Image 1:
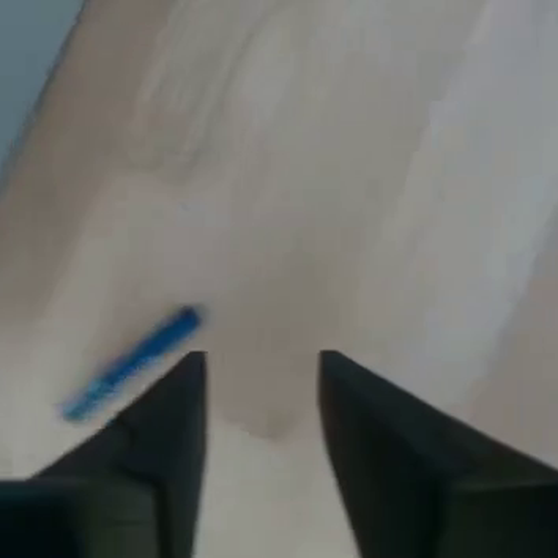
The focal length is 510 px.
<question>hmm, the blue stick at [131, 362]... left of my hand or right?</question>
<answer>Left.</answer>
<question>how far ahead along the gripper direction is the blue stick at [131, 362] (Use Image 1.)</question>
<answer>51 mm.</answer>
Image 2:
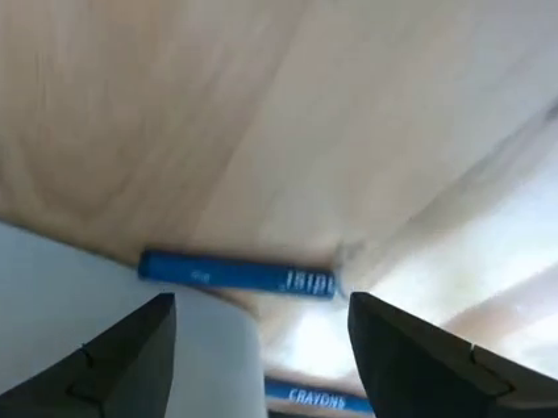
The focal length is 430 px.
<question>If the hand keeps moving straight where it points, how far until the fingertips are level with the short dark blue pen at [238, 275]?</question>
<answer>7 mm.</answer>
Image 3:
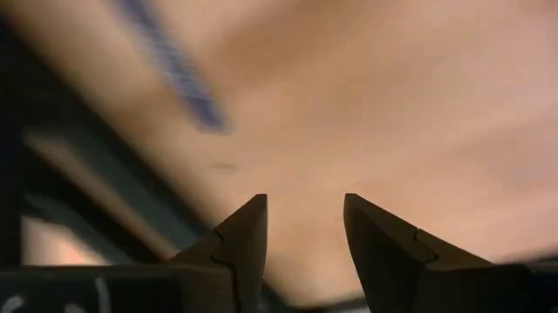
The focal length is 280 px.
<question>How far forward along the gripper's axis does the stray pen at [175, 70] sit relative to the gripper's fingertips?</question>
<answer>29 mm.</answer>
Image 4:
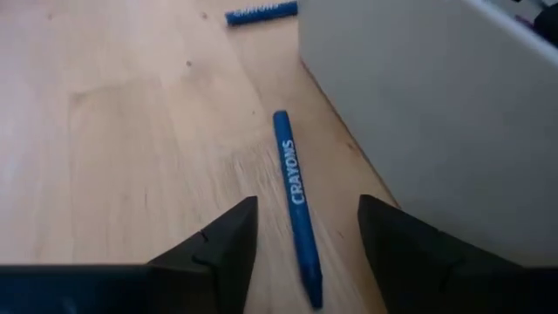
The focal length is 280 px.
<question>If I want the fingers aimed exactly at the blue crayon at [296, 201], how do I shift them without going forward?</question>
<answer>Left 5 mm, up 6 mm.</answer>
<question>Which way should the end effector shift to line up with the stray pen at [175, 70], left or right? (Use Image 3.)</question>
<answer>Left.</answer>
